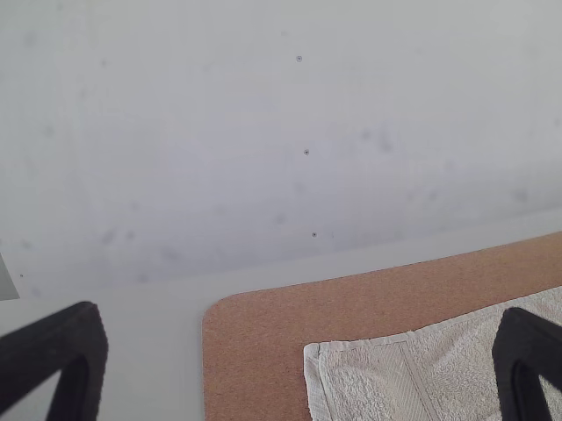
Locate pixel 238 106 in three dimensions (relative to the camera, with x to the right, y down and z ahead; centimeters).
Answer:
(-9.4, -16.4, 68.7)

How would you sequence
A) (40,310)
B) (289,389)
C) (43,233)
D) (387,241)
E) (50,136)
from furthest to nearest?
(387,241) > (43,233) > (50,136) > (40,310) > (289,389)

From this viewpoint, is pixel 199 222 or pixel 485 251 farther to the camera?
pixel 199 222

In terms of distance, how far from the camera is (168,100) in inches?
26.07

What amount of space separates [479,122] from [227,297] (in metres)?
0.541

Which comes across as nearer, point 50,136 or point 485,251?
point 485,251

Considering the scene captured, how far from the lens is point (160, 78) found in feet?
2.110

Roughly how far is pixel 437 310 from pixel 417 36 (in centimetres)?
45.0

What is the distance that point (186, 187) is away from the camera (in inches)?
28.89

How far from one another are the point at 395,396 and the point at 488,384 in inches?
2.97

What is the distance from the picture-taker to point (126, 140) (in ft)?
2.227

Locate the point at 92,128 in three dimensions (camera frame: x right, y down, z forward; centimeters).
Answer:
(-31.7, -13.7, 65.8)

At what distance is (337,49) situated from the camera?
66.9cm

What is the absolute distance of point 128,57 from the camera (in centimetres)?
61.8

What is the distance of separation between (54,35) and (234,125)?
12.65 inches

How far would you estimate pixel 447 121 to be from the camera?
756 millimetres

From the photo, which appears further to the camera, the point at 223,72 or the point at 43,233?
the point at 43,233

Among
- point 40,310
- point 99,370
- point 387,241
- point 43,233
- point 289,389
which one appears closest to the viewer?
point 99,370

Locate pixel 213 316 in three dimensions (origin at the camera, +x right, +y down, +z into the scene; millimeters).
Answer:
(-82, 90, 436)

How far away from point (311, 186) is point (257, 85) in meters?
0.187

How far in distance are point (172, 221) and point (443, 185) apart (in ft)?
1.517

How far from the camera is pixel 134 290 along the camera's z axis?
482 millimetres

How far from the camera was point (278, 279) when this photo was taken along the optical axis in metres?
0.481
